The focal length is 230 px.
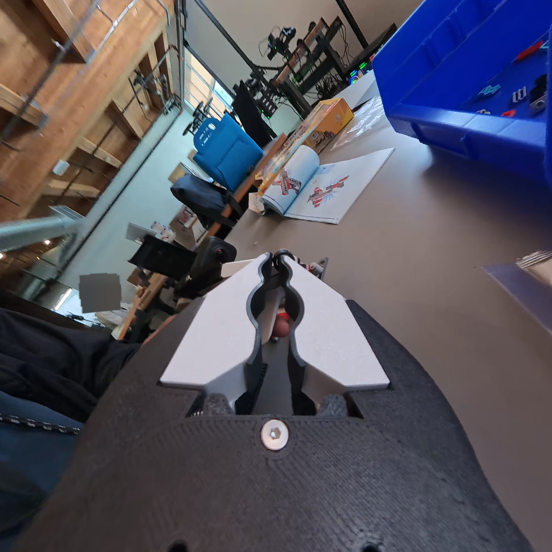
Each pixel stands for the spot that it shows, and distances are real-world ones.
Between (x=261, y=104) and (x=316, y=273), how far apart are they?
113.76 inches

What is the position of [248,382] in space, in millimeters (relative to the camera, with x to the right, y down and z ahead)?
(-9, 34, 73)

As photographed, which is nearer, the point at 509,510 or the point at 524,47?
the point at 509,510

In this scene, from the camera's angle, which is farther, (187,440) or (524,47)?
(524,47)

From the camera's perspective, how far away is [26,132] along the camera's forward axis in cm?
349.9

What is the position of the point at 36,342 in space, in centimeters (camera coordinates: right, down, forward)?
(-34.3, 9.6, 33.2)

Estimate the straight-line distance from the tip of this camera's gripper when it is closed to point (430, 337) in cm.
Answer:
11.6

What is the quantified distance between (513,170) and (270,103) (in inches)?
114.42

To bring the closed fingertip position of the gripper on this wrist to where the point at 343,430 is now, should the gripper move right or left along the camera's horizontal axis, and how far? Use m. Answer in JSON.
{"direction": "right", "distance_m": 0.016}

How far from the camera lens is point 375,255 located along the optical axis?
22.7 cm

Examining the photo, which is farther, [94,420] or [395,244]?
[395,244]

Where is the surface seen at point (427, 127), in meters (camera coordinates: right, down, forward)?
(0.131, -0.129, 0.200)

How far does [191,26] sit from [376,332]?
16.691 feet

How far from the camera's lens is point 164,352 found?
2.84 inches

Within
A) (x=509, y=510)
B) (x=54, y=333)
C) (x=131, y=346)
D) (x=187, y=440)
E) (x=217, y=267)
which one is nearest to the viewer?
(x=187, y=440)

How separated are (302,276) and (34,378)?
0.38 m

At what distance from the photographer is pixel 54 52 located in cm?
326.5

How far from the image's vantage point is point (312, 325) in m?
0.08

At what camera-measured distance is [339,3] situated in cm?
211.4

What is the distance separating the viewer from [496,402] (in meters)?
0.11

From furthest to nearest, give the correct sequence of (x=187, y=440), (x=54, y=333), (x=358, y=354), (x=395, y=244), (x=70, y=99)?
1. (x=70, y=99)
2. (x=54, y=333)
3. (x=395, y=244)
4. (x=358, y=354)
5. (x=187, y=440)

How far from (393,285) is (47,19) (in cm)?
498.0

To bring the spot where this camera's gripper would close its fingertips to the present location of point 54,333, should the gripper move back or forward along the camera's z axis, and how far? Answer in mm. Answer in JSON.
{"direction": "forward", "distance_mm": 205}

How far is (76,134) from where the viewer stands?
12.253ft

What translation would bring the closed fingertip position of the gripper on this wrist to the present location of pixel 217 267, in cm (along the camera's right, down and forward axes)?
(-4.7, 0.8, 3.8)

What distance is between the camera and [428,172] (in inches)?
9.27

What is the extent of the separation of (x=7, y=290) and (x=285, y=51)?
6613 mm
